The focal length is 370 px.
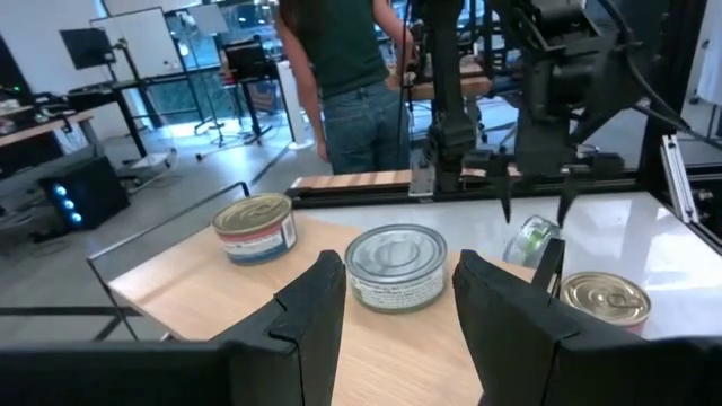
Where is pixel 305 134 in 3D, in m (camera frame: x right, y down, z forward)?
(-0.611, -0.742, 3.763)

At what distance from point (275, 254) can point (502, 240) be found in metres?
0.390

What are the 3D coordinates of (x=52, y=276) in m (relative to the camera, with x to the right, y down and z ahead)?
(-1.881, 0.421, 2.178)

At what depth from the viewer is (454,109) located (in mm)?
654

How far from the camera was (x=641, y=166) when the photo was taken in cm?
66.2

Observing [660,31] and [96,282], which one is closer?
[660,31]

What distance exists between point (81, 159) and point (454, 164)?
3.073m

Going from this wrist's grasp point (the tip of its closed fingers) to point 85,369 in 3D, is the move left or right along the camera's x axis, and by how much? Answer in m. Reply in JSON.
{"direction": "left", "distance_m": 0.038}

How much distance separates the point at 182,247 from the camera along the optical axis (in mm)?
430

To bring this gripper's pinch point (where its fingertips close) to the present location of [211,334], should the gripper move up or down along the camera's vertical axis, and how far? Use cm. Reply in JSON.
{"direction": "down", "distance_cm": 8.5}

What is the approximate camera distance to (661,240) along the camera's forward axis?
543 millimetres

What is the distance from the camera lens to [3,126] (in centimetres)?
232.6

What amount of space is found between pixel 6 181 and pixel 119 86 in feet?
4.354

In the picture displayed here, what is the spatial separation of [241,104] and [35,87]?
1.815 meters

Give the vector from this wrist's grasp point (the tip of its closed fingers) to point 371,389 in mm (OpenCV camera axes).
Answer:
(-6, 98, 123)

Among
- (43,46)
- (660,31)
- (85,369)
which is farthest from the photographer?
(43,46)

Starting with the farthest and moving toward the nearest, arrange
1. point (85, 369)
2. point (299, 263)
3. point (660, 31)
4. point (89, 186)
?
point (89, 186) → point (660, 31) → point (299, 263) → point (85, 369)

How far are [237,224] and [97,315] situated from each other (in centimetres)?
192.6

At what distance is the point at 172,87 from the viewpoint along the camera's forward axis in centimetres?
406.3

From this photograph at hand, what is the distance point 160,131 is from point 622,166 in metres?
4.662

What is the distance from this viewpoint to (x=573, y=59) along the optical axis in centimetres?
37.2

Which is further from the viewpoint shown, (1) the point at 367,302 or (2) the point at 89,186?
(2) the point at 89,186

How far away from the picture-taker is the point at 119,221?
8.975 ft

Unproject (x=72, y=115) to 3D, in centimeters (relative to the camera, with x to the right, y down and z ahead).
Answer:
(-223.8, -70.1, 277.2)

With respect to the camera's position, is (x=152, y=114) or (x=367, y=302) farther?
(x=152, y=114)

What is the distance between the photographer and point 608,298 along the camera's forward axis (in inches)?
15.70

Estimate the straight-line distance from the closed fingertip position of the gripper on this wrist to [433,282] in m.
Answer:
0.183
